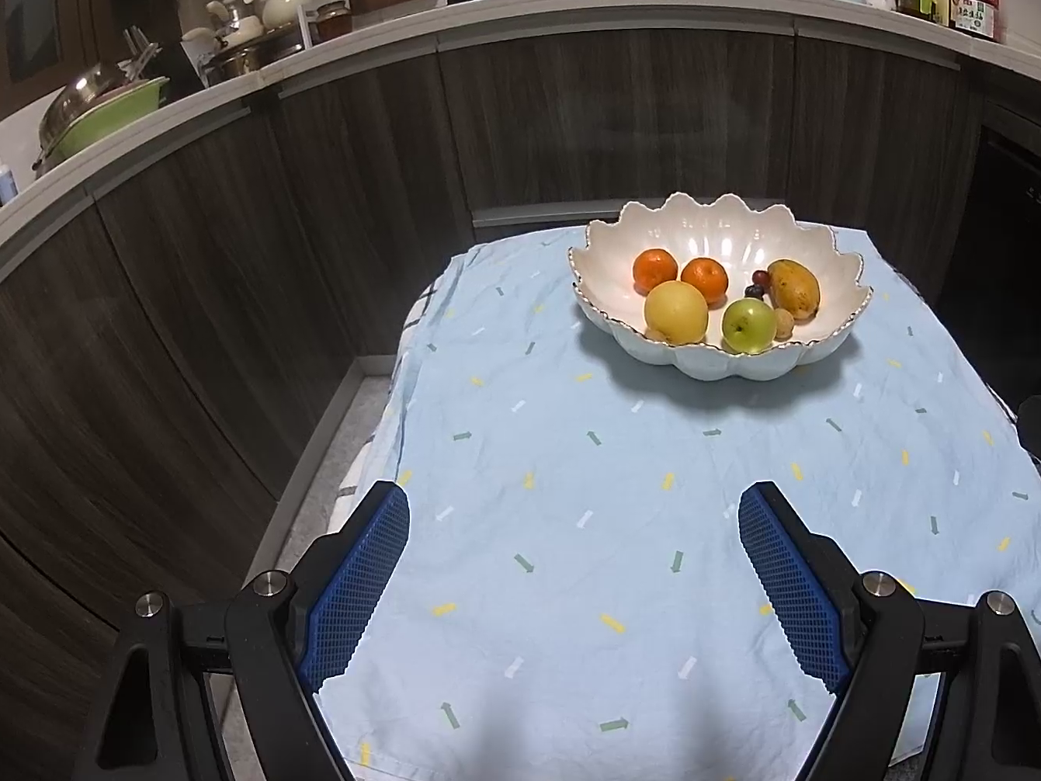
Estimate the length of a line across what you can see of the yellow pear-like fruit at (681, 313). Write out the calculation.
Real span ≈ 5.4 cm
Edges: (643, 313), (708, 313)
Apparent span = 708 - 643 = 65 px
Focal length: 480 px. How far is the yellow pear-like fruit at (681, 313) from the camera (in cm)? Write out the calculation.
Depth = focal length · real span / apparent span = 480 · 5.4 / 65 = 39.9 cm
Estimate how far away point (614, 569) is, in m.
0.267
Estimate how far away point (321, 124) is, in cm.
72.1
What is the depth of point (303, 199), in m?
0.824
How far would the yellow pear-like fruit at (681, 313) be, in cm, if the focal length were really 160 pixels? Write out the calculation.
Depth = focal length · real span / apparent span = 160 · 5.4 / 65 = 13.3 cm
